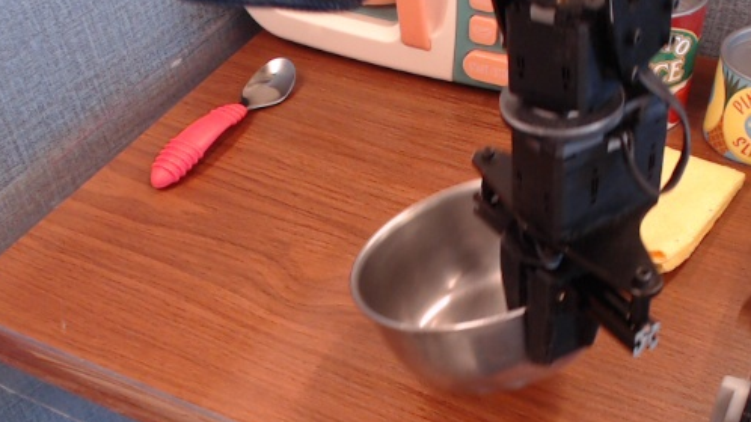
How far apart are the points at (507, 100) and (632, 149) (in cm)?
4.6
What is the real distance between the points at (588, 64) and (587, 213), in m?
0.057
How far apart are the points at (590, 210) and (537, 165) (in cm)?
2.5
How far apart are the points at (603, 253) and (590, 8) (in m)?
0.080
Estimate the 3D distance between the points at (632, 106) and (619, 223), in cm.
4.2
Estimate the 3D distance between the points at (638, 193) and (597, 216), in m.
0.017
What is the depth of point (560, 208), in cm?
30.3
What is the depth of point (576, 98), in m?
0.277
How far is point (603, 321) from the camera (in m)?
0.315
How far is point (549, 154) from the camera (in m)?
0.292
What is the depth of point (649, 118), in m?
0.299
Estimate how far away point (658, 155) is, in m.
0.312
